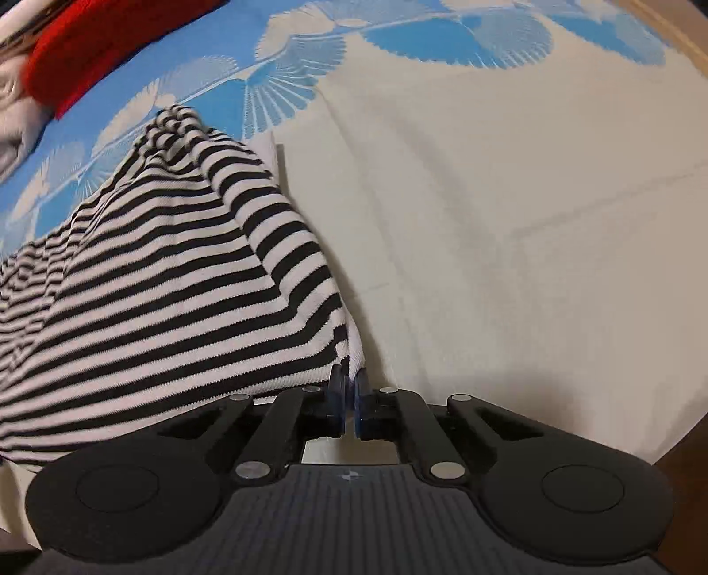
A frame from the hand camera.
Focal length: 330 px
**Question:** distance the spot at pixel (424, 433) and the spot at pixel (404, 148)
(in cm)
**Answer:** 24.0

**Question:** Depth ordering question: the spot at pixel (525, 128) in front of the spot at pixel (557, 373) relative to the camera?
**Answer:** no

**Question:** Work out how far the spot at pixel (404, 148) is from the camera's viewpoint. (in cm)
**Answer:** 25.4

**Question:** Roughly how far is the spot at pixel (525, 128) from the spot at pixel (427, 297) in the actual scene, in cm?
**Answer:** 19.5

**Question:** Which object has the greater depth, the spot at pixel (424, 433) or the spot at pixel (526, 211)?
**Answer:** spot at pixel (526, 211)

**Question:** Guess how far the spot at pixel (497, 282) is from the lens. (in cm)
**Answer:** 20.1

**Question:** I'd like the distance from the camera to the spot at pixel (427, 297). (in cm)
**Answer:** 20.6

